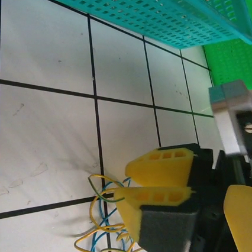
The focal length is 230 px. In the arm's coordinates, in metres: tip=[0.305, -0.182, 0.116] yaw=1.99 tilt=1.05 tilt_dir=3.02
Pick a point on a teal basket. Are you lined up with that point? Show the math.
Teal basket: at (154, 3)
Where the gripper would land if it went straight down: (9, 199)
Gap right in the picture ≈ 0.091 m
Gap up in the picture ≈ 0.190 m
Picture right, in the arm's axes = (cos(yaw), sin(yaw)) = (cos(1.99), sin(1.99)) = (-0.407, 0.913)
Picture up, in the arm's axes = (-sin(yaw), cos(yaw)) = (-0.913, -0.407)
Move = gap right × picture right + gap up × picture up = 0.091 × (-0.407, 0.913) + 0.190 × (-0.913, -0.407) = (-0.211, 0.006) m
Target = tip + move = (0.305, -0.182) + (-0.211, 0.006) = (0.094, -0.176) m
Distance to move = √((-0.211)² + 0.006²) = 0.211 m
Lined up (within 0.02 m)? 0.211 ≥ 0.02, so no
